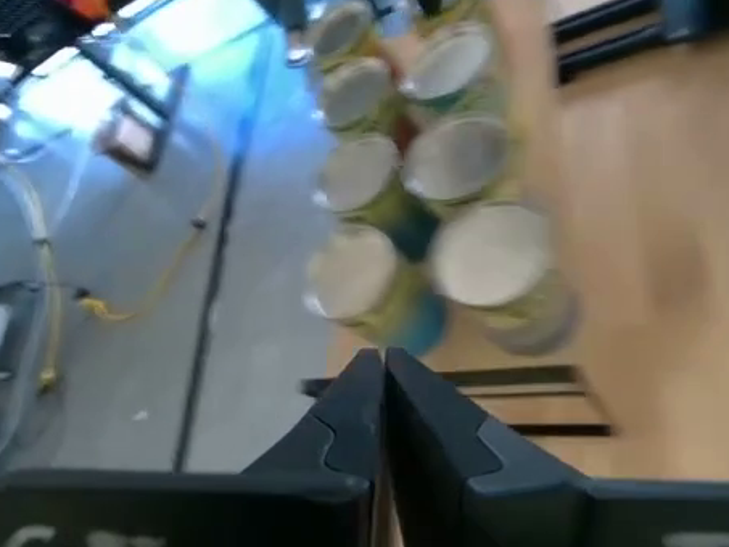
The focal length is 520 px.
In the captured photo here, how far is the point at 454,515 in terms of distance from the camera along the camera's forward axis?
6.2 centimetres

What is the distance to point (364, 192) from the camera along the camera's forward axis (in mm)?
372

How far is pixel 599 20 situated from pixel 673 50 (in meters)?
0.090

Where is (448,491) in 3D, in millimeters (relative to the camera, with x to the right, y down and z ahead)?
(10, 27, 65)

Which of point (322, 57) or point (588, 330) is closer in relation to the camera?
point (322, 57)

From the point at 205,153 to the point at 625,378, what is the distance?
244.3 centimetres

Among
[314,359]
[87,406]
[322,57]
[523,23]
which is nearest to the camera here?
[322,57]

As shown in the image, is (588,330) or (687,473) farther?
(588,330)

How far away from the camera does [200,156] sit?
8.460ft

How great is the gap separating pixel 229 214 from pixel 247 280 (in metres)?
0.402

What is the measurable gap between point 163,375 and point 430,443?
215.0cm

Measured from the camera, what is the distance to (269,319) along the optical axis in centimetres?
186.5

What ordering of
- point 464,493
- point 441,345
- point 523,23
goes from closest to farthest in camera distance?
point 464,493
point 441,345
point 523,23

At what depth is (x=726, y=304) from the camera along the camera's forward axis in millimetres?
449

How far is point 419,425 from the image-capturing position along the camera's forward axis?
0.076 meters

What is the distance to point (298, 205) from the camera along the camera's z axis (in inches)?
80.91

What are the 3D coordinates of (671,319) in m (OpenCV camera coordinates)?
(0.265, 0.040, 0.465)

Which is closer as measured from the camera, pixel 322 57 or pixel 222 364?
pixel 322 57

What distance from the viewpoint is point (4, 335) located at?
2598 mm

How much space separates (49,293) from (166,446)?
1473 millimetres

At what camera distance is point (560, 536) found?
4.0 cm

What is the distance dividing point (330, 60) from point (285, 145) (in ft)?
6.149

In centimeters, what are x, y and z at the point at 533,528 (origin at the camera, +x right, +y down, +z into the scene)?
(1.4, 2.1, 4.4)
